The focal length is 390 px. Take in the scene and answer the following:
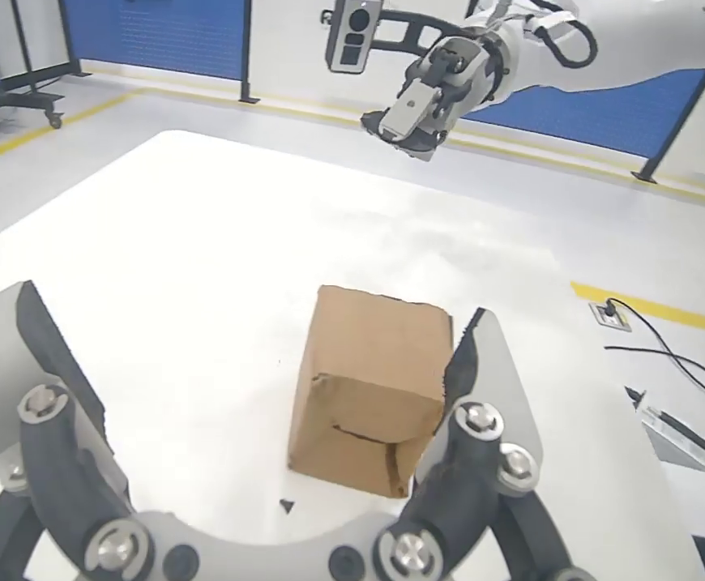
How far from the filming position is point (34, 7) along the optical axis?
7.320 ft

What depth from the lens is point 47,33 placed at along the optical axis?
2407 millimetres

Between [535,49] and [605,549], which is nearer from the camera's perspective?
[605,549]

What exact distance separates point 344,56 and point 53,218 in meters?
0.33

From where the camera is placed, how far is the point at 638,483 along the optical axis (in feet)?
0.99

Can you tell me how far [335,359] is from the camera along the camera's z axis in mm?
191

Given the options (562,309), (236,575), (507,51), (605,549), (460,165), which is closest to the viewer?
(236,575)

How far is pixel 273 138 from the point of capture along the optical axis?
235.6 cm

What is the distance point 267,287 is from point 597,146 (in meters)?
3.22

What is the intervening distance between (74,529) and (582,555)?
29.1 centimetres

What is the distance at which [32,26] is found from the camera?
2246mm

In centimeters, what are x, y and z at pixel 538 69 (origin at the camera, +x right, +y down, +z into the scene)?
(16.9, -20.2, 38.6)

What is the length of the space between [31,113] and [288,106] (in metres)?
1.75

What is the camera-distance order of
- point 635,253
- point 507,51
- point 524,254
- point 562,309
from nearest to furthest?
point 507,51 → point 562,309 → point 524,254 → point 635,253

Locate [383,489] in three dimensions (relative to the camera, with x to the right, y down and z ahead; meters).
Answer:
(0.019, 0.117, 0.235)

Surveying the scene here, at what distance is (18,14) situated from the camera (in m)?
1.92

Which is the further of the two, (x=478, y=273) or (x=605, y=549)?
(x=478, y=273)

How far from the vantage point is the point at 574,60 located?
35.3cm

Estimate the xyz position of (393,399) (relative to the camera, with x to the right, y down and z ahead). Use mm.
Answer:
(19, 51, 191)

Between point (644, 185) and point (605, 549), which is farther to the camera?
point (644, 185)

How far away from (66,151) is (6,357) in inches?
90.60

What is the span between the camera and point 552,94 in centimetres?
271.7

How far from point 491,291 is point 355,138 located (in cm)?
242.5
